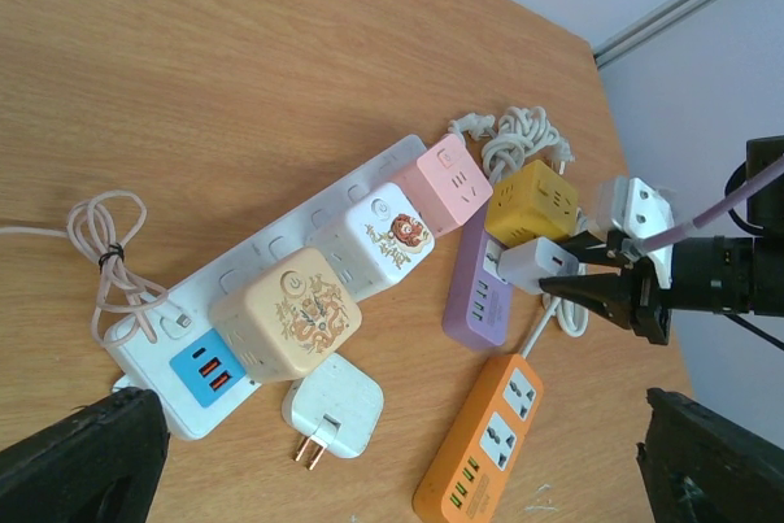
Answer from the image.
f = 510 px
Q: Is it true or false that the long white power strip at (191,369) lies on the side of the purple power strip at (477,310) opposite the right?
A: True
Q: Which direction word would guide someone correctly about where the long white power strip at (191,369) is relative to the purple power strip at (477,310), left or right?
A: Left
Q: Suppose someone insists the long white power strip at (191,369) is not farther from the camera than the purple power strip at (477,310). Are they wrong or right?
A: Right
